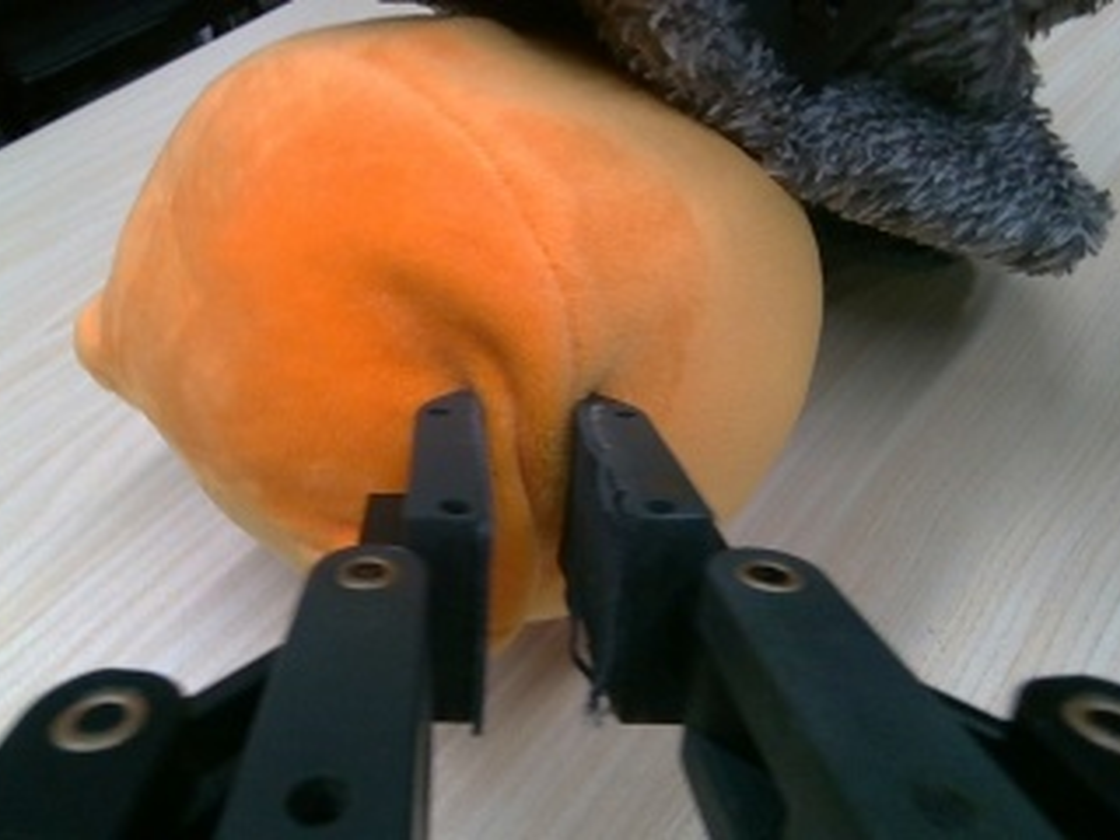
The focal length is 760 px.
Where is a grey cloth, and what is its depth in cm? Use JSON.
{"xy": [918, 148], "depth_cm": 12.9}
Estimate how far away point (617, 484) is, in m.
0.081
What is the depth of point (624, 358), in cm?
10.1
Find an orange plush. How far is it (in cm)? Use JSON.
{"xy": [439, 218], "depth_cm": 9.6}
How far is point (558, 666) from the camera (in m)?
0.161
